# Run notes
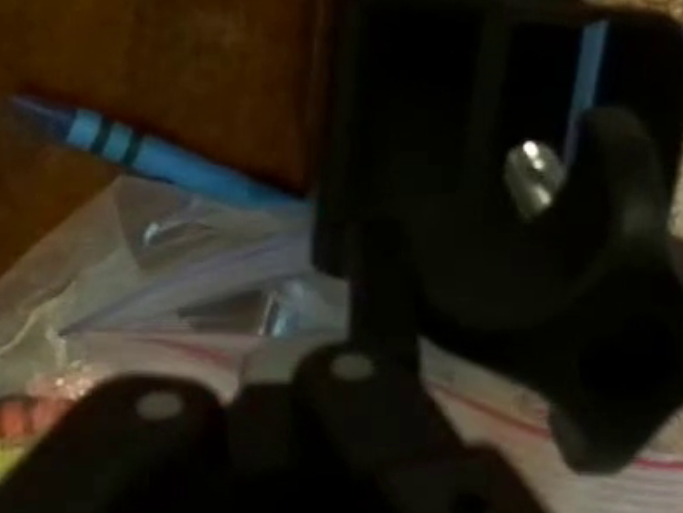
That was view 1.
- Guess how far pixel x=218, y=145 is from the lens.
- Pixel x=218, y=145 sits about 25.8 centimeters away.
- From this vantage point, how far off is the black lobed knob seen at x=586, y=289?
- 15.0 centimeters or so.
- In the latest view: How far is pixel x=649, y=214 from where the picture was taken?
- About 15.1 centimeters from the camera.
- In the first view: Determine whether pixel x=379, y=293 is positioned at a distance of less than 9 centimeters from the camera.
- No.
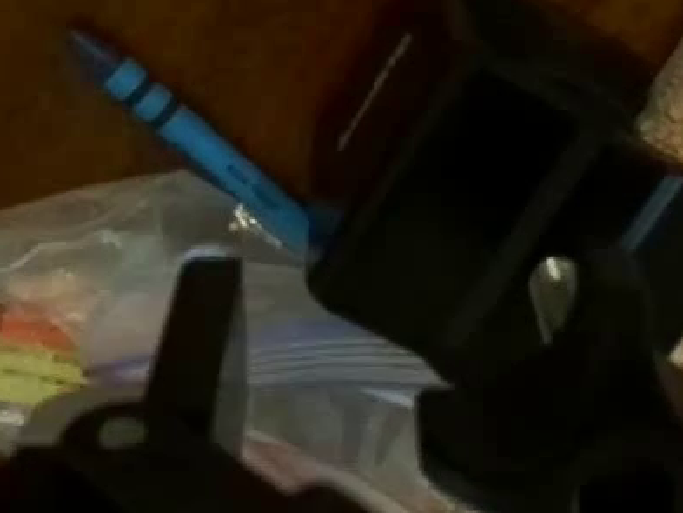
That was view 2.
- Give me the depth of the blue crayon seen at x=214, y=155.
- I'd estimate 24.8 centimeters.
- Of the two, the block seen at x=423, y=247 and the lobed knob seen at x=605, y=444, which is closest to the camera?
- That would be the lobed knob.
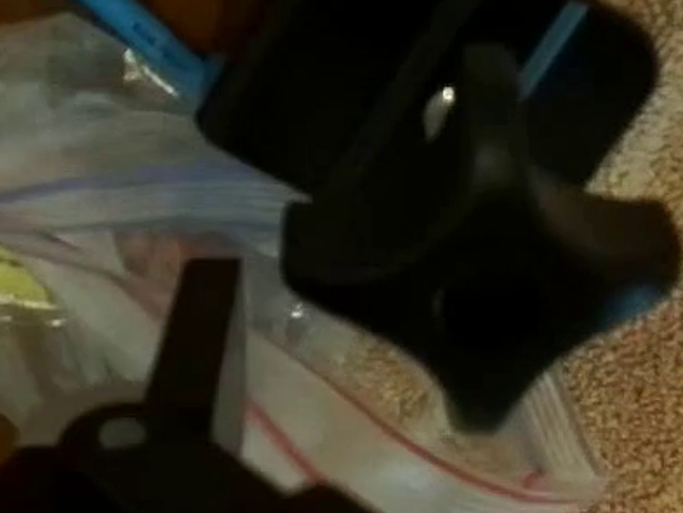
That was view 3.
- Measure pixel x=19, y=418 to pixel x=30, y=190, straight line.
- Roughly 5.5 centimeters.
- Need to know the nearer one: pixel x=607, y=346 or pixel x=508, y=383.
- Pixel x=508, y=383 sits closer.
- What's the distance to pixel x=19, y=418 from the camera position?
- Looks like 28.0 centimeters.
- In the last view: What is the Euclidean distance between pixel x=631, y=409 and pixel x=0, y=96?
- Best guess: 15.0 centimeters.
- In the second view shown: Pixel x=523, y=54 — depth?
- 18.2 centimeters from the camera.
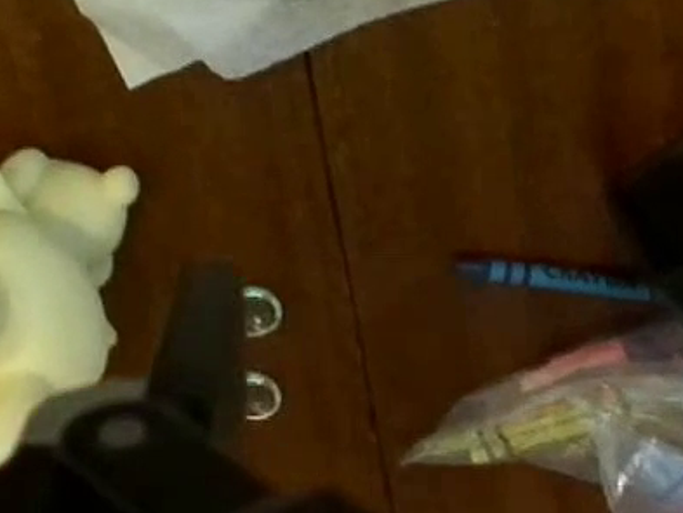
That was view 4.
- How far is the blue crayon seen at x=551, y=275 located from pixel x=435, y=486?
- About 9.9 centimeters, straight-line.
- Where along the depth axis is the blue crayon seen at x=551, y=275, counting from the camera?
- The depth is 44.1 centimeters.
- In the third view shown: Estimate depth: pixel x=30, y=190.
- Roughly 25.3 centimeters from the viewpoint.
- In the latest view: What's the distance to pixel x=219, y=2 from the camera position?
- It's about 38.1 centimeters away.
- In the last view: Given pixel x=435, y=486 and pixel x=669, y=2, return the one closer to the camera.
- The nearer one is pixel x=669, y=2.
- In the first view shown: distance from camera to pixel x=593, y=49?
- Its depth is about 18.3 centimeters.
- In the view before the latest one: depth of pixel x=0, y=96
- About 24.6 centimeters.
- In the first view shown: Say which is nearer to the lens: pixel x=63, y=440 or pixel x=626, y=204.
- The closer one is pixel x=63, y=440.
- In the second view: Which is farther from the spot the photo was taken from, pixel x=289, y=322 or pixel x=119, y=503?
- Pixel x=289, y=322, it's more distant.
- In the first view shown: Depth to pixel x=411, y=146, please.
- The depth is 18.9 centimeters.
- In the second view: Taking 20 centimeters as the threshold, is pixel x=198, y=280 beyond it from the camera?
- No.
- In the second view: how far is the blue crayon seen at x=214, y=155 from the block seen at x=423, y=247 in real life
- Close to 7.3 centimeters.
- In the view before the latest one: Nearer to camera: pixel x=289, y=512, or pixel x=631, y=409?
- Pixel x=289, y=512 is in front.
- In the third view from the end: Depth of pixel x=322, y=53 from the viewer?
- I'd say 24.5 centimeters.
